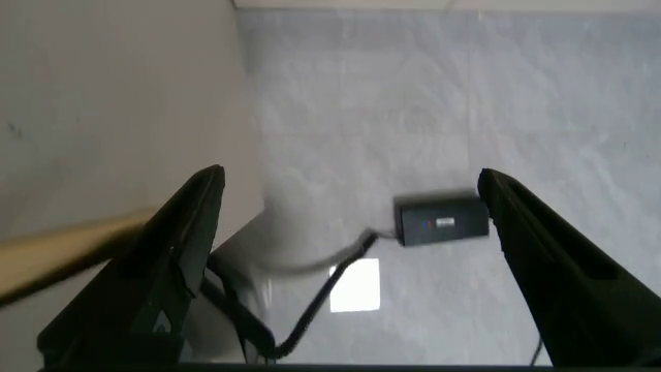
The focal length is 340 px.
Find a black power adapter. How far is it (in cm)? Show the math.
Location: (439, 217)
Edges: (439, 194), (444, 241)
Apparent size = √((444 − 439)² + (241 − 194)²) = 47 px
Actual size ≈ 10.8 cm
Distance from the camera = focal length × actual size ÷ apparent size = 340 × 10.8 ÷ 47 = 78.1 cm
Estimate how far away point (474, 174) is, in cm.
83.7
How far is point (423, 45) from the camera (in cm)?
77.3
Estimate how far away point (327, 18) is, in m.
0.752
